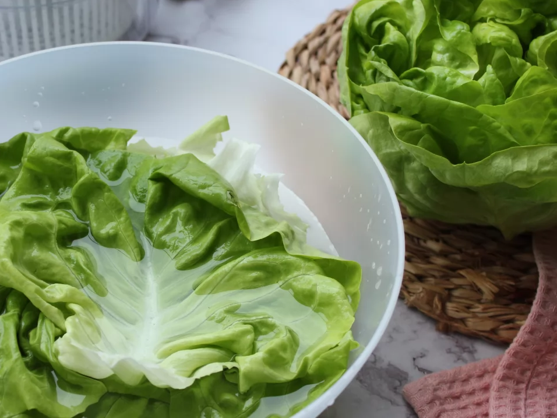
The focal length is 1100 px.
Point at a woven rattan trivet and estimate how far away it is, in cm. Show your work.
Position in the image: (435, 250)
Opposite edges: (301, 41), (511, 340)
Span in pixels = sqrt((511 - 301)^2 + (340 - 41)^2) = 365 px
Physical span: about 23.0 cm
Distance from the camera = focal length * physical span / span in pixels = 1100 * 23.0 / 365 = 69.3 cm
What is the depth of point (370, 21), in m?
0.710
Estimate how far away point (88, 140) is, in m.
0.671
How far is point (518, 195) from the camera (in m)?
0.642
